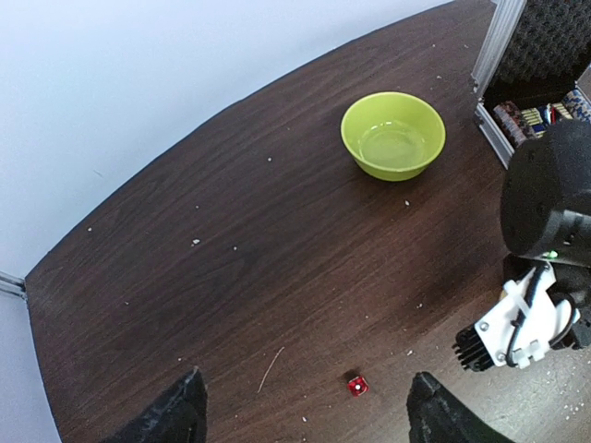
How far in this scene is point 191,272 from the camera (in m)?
0.351

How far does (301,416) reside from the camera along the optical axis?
0.880 ft

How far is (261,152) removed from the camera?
39.7 cm

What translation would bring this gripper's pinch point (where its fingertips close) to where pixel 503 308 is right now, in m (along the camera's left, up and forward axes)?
(-0.135, 0.000, 0.083)

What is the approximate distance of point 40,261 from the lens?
0.423 metres

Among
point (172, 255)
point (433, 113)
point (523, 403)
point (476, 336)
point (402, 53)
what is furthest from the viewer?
point (402, 53)

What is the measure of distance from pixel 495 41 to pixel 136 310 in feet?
1.715

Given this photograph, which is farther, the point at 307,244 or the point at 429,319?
the point at 307,244

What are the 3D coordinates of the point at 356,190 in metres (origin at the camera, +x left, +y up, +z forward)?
(-0.061, 0.046, 0.349)

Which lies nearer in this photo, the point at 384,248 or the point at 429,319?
the point at 429,319

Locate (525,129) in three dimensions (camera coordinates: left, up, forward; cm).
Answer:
(-26.1, 11.9, 28.7)

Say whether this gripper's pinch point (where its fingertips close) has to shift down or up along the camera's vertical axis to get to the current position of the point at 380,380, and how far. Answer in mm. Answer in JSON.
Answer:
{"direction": "down", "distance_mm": 90}

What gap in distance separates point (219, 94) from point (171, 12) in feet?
0.500

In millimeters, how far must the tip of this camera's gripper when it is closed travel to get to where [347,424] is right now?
215

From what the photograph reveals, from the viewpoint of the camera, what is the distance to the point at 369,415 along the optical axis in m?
0.257

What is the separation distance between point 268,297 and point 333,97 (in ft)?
0.940

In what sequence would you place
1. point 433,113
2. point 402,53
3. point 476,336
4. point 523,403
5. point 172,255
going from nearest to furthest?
1. point 476,336
2. point 523,403
3. point 433,113
4. point 172,255
5. point 402,53

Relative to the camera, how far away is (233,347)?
1.010 ft

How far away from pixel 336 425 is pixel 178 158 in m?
0.403

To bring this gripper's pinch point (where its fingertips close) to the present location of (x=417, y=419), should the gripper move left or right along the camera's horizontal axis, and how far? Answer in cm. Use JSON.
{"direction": "right", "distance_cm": 3.5}

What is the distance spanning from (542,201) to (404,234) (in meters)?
0.214

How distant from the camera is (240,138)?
0.415 metres

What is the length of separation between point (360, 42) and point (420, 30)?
0.117m

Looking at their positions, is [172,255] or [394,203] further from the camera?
[172,255]

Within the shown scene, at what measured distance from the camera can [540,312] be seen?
0.534 ft

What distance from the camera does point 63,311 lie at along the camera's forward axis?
14.61 inches

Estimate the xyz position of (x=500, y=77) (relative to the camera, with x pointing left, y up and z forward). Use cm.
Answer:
(-25.0, 19.5, 30.7)
